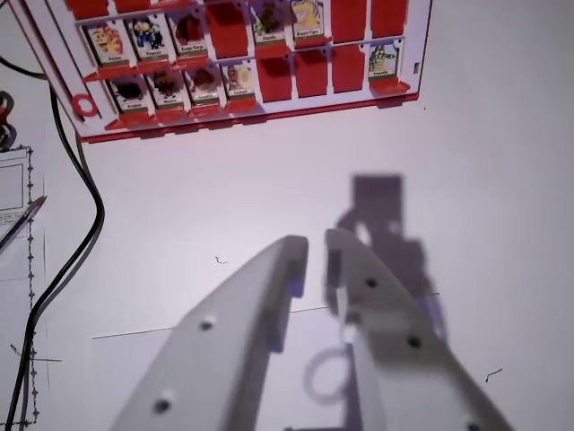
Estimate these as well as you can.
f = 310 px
I'd like the distance from the camera to the seventh @ (347, 68).
26.4 centimeters
Before I do anything, I need to know how wide the seventh @ (347, 68) is.
2.7 centimeters
I want to know how far the pen @ (21, 222) is from the seventh @ (347, 68).
31.8 centimeters
